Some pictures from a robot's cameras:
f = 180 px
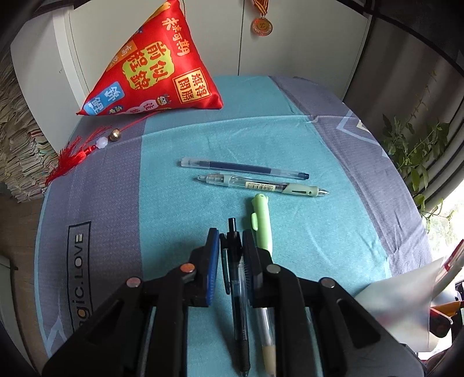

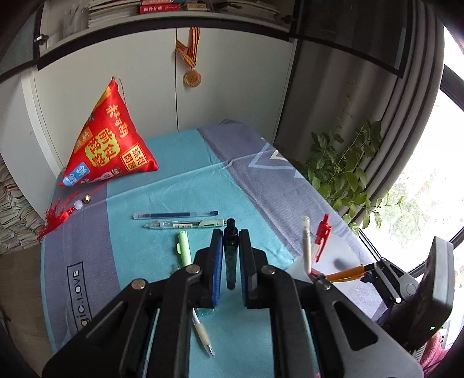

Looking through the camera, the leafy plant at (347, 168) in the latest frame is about 0.575 m away.
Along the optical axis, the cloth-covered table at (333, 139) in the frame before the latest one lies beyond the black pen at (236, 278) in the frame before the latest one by 0.122 m.
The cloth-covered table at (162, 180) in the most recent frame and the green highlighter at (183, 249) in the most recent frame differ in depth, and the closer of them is the green highlighter.
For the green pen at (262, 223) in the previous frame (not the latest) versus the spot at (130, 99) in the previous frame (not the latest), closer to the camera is the green pen at (262, 223) in the previous frame (not the latest).
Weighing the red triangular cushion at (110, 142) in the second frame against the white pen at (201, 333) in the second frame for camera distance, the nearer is the white pen.
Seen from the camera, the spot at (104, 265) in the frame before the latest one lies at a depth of 0.124 m.
